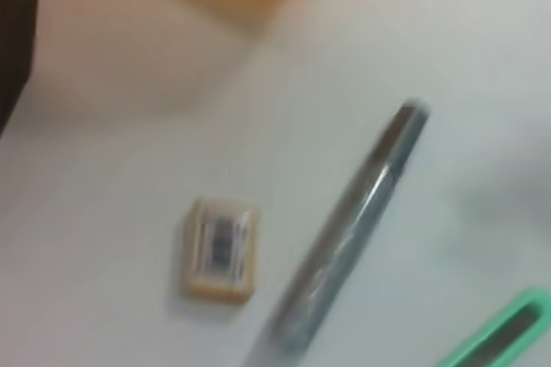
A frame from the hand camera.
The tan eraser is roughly 2.3 cm across.
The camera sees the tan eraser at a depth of 29.7 cm.
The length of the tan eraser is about 3.5 cm.
